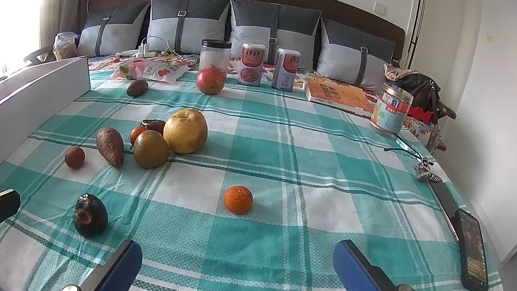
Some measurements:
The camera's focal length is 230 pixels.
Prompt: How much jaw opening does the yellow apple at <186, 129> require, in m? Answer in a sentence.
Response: The true width of the yellow apple at <186, 129> is 0.062m.

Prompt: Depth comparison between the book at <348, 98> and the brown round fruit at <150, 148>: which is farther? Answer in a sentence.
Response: Of the book at <348, 98> and the brown round fruit at <150, 148>, the more distant from the viewpoint is the book.

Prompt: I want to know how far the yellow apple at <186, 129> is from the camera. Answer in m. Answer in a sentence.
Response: Measured from the camera, the yellow apple at <186, 129> is 0.292m away.

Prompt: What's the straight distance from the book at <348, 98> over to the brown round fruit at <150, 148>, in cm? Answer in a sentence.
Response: The book at <348, 98> and the brown round fruit at <150, 148> are 57.4cm apart.

